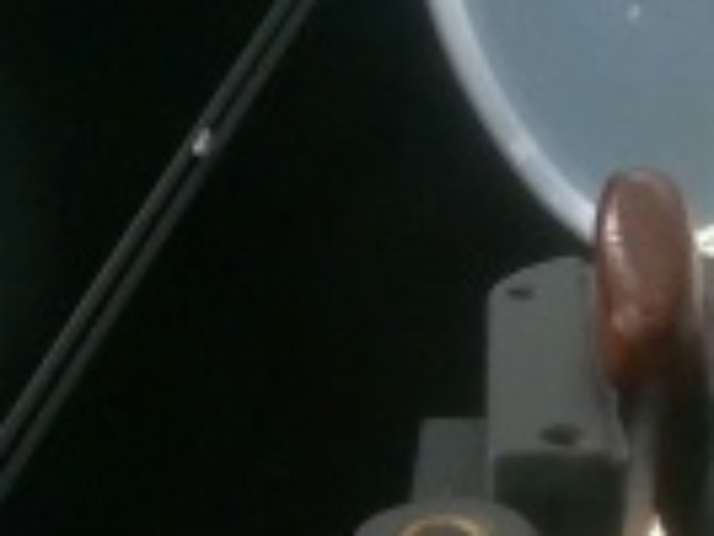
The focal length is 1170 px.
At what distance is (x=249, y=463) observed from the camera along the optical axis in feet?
4.210

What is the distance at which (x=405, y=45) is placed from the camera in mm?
1454

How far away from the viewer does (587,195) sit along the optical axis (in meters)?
0.331

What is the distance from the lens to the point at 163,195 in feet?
4.330

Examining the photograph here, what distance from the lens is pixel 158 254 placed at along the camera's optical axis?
1.306 meters

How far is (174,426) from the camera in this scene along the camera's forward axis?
4.164 feet

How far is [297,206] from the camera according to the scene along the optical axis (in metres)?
1.366

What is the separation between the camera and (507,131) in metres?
0.340

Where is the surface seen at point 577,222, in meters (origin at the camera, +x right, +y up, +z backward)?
(0.065, 0.013, -0.335)

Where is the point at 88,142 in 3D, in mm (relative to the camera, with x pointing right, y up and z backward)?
(-282, 135, -1314)

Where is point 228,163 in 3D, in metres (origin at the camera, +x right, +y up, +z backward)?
(-0.138, 0.118, -1.354)

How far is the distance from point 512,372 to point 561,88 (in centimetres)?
23.4

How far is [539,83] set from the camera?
0.320m

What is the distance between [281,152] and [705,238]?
43.42 inches
